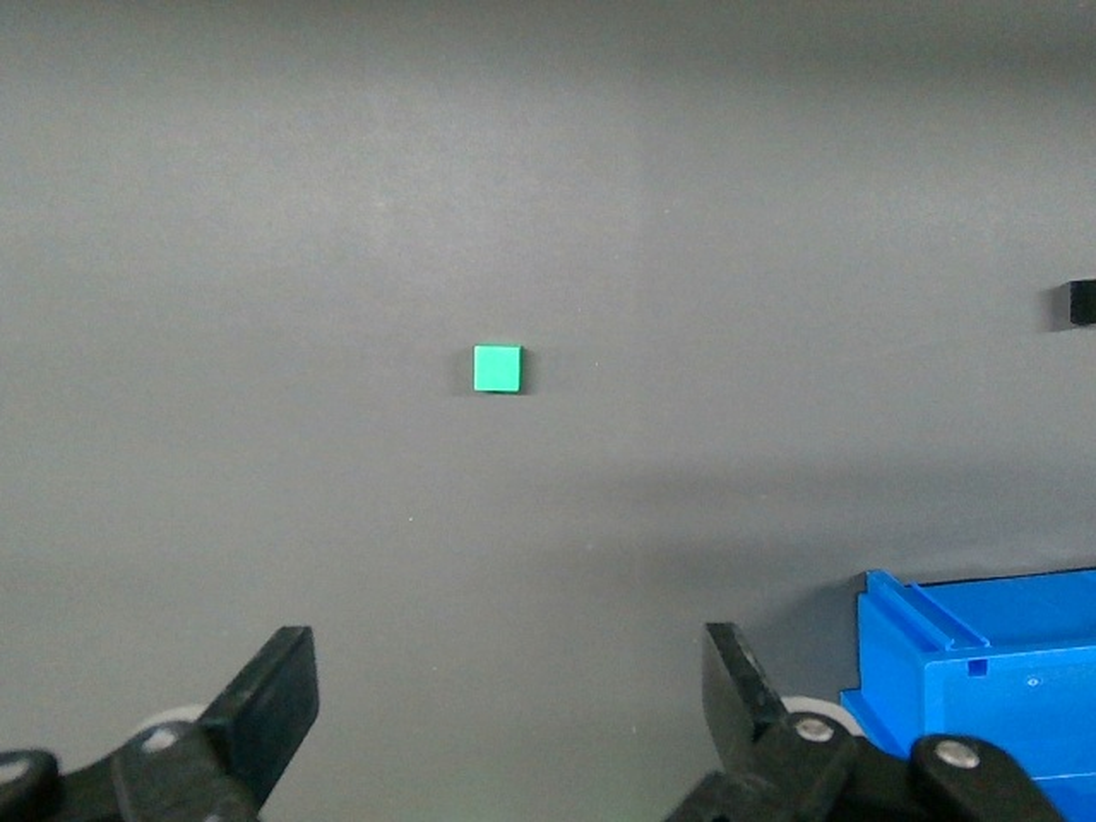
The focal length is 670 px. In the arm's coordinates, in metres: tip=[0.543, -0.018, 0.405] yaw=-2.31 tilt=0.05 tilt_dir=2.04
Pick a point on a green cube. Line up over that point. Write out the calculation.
Green cube: at (497, 363)
Going straight down, the gripper lands at: (550, 426)
Gap right in the picture: about -0.040 m
Gap up in the picture: about 0.056 m
Picture right, in the arm's axes = (cos(yaw), sin(yaw)) = (cos(-2.31), sin(-2.31)) = (-0.674, -0.739)
Picture up, in the arm's axes = (-sin(yaw), cos(yaw)) = (0.739, -0.674)
Move = gap right * picture right + gap up * picture up = -0.040 * (-0.674, -0.739) + 0.056 * (0.739, -0.674) = (0.068, -0.008) m
Target = tip + move = (0.543, -0.018) + (0.068, -0.008) = (0.611, -0.026) m
Length of the move = sqrt(0.068^2 + (-0.008)^2) = 0.068 m
Lined up before the move (within 0.02 m)? 0.068 >= 0.02, so no
